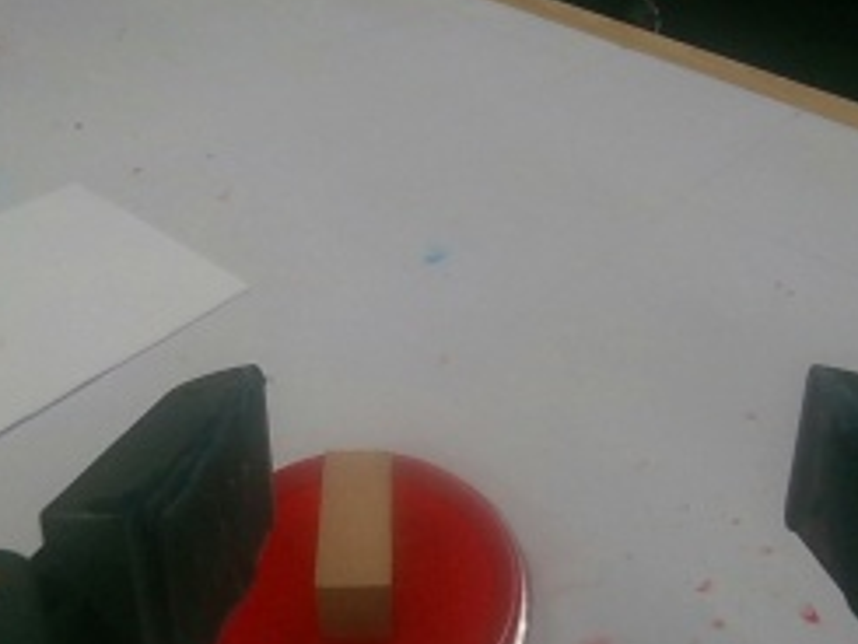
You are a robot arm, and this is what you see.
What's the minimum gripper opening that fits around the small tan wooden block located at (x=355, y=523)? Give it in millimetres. Best guess: 14 mm.
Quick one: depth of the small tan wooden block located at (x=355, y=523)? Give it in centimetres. Maybe 15.7 cm.
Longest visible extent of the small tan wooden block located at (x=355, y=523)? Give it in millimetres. Around 40 mm, longest side.
